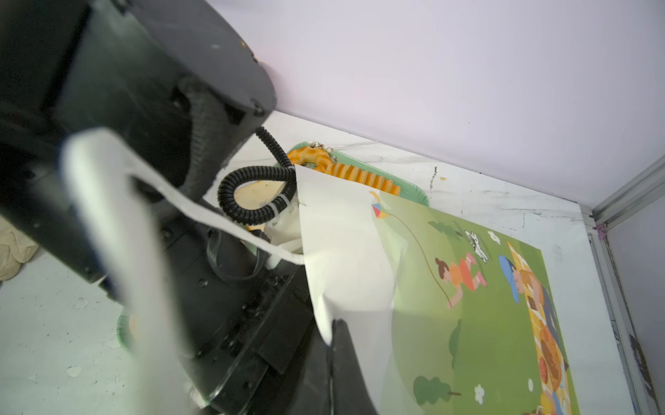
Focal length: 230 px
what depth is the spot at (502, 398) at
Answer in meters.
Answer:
0.14 m
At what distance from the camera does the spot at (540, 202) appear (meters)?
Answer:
0.46 m
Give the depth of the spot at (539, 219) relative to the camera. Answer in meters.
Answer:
0.44 m
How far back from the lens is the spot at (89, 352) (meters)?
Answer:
0.30 m
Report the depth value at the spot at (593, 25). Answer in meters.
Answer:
0.33 m
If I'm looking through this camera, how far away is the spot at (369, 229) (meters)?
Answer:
0.14 m
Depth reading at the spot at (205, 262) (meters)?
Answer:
0.11 m
